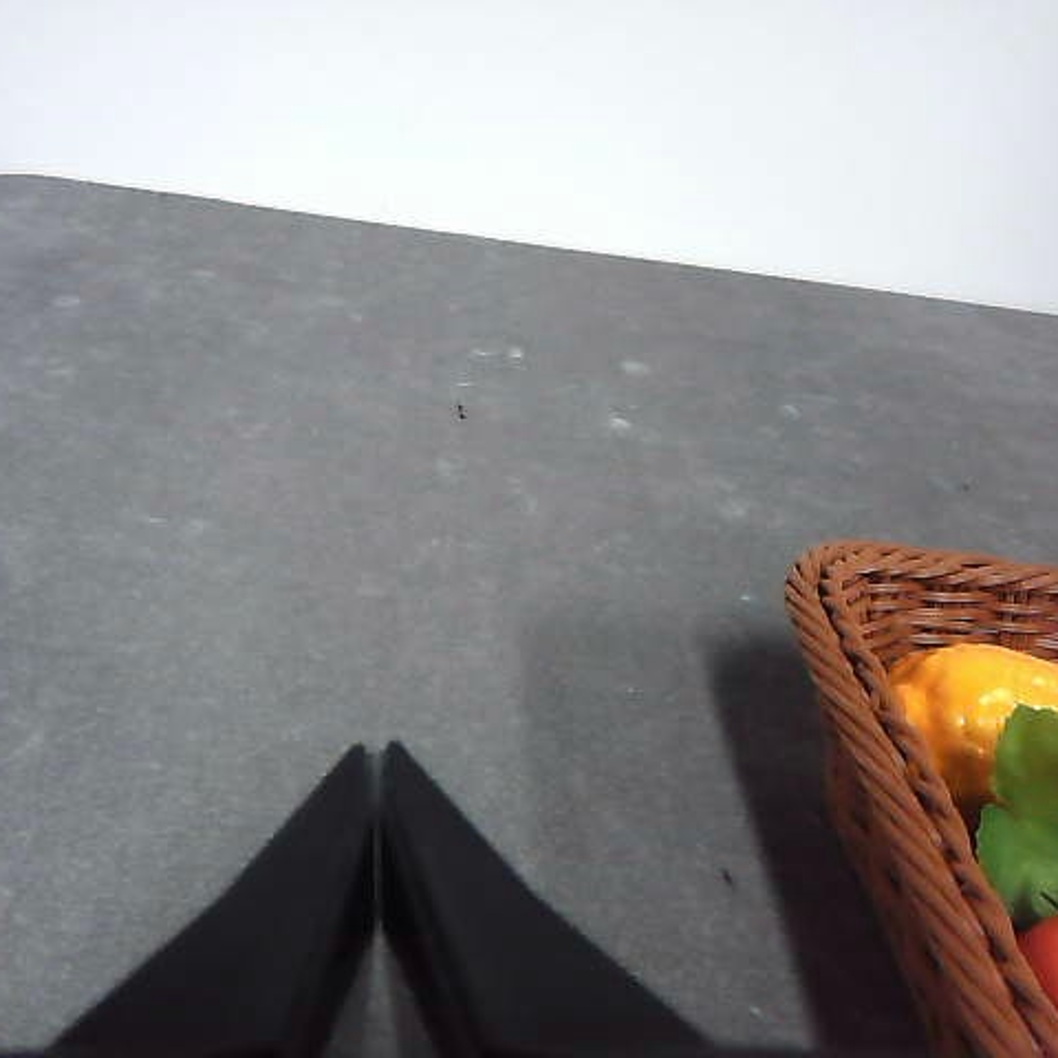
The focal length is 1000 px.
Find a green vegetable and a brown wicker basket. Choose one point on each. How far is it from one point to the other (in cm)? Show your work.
Green vegetable: at (1019, 827), depth ≈ 22.3 cm
Brown wicker basket: at (966, 979), depth ≈ 17.8 cm
Difference in the image plane ≈ 4.0 cm
Depth difference = 22.3 - 17.8 = 4.5 cm
Total distance = √(difference in the image plane² + depth difference²) = √(4.0² + 4.5²) = 6.0 cm
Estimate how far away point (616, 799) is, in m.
0.29
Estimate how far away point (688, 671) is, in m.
0.34
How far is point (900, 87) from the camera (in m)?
0.67
